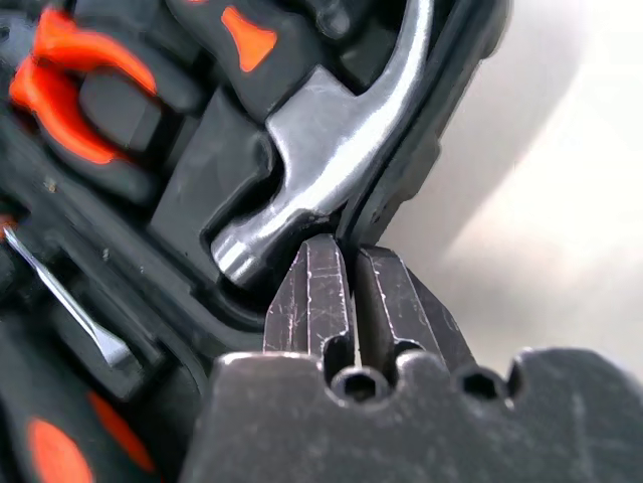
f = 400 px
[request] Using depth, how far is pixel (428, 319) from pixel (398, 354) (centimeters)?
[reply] Close to 0.9 centimeters.
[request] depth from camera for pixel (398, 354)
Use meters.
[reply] It's roughly 0.062 meters from the lens.
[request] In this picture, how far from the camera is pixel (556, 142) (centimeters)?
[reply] I'd estimate 13.1 centimeters.
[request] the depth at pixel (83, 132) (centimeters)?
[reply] 12.8 centimeters or so.
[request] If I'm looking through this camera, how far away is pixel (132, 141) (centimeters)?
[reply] Somewhere near 12.6 centimeters.
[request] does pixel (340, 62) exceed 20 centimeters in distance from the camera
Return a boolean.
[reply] False
